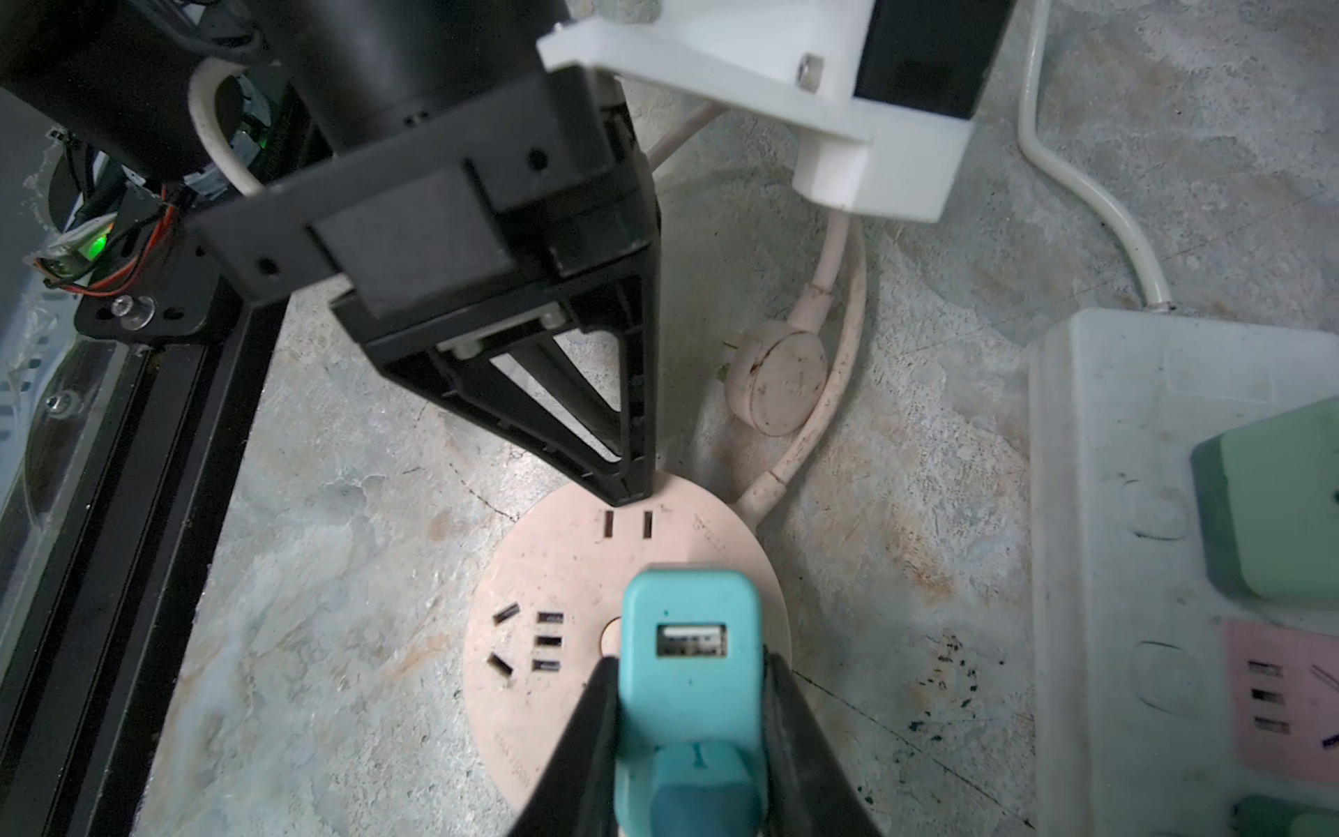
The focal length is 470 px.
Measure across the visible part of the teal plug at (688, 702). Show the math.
Real size ≈ 2.4 cm
Endpoints: (620, 702), (761, 702)
Apparent size = 761 − 620 = 141 px
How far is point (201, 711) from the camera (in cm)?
17.6
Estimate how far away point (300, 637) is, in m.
0.18
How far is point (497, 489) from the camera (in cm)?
18.7
